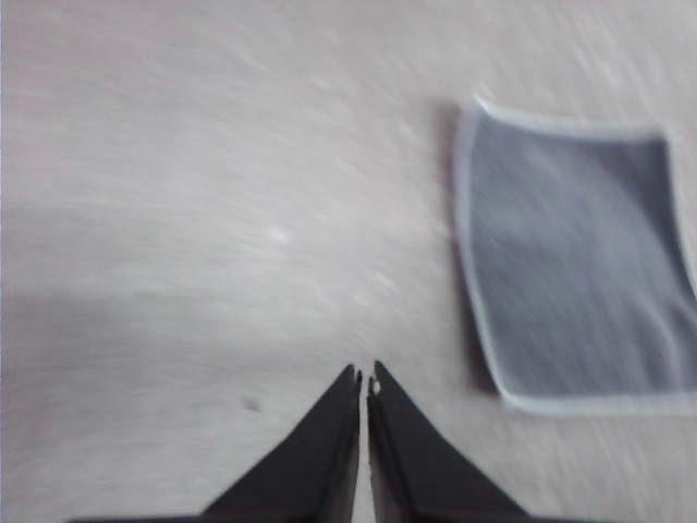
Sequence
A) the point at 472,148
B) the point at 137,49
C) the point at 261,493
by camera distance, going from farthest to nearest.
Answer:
the point at 472,148, the point at 137,49, the point at 261,493

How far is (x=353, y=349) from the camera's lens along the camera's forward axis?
0.31m

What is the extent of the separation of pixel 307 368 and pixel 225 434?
5.7cm

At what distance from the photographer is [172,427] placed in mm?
259

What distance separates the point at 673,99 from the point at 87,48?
22.92 inches

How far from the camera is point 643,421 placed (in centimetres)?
36.1

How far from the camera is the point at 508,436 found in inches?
12.58

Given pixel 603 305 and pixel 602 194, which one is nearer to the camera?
pixel 603 305

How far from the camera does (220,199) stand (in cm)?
32.1

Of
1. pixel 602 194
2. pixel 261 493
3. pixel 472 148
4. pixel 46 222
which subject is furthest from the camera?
pixel 602 194

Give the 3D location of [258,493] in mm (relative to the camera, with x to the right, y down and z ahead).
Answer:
(-15, 34, 74)

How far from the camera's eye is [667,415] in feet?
1.21

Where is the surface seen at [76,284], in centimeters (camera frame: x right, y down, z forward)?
(-15.6, 1.3, 27.2)

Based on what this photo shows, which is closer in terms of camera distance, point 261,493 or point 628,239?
point 261,493

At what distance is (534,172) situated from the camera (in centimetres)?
43.1

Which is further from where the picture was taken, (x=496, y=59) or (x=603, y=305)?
(x=496, y=59)

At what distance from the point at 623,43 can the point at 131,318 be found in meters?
0.59

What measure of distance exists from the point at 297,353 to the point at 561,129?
0.34 metres

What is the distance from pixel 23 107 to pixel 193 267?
14.4cm

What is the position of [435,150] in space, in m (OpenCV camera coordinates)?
(0.059, -0.090, 0.403)

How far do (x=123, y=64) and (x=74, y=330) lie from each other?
0.19m

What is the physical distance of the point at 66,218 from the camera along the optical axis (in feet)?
0.93

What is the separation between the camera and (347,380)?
4.61 inches
